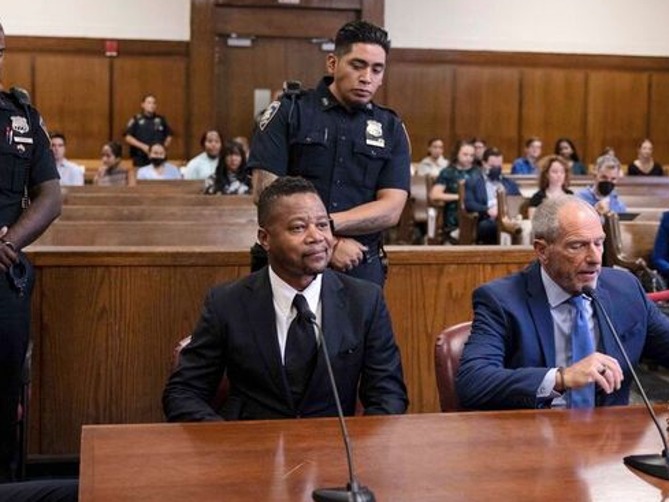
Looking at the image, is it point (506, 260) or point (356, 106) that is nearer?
point (356, 106)

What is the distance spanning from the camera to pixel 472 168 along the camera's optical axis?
34.7ft

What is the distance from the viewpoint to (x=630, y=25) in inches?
589

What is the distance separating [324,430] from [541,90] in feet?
43.5

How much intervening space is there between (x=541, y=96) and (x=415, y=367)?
11225mm

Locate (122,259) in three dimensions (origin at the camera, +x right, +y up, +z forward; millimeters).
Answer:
(-825, -32, 3990)

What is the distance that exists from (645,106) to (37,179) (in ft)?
43.7

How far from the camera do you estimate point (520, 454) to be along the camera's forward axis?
2.08 meters

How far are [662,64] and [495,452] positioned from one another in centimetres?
1414

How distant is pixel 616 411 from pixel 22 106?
81.0 inches

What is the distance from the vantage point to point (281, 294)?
2607mm

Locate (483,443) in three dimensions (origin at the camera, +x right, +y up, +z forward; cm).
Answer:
(31, -40, 215)

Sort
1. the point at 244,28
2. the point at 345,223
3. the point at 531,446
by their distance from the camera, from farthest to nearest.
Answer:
the point at 244,28
the point at 345,223
the point at 531,446

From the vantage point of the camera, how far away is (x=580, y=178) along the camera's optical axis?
11733 millimetres

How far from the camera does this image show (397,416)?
235cm

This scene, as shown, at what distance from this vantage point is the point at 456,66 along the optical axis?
14.4 m

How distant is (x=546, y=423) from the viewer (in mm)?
2311

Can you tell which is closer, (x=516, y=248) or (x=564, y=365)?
(x=564, y=365)

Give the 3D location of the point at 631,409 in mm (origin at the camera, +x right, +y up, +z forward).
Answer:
(695, -371, 2444)

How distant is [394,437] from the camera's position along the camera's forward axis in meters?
2.19

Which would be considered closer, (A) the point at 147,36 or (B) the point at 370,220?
(B) the point at 370,220

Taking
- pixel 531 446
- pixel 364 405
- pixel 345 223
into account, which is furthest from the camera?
pixel 345 223

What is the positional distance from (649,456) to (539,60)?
43.4ft
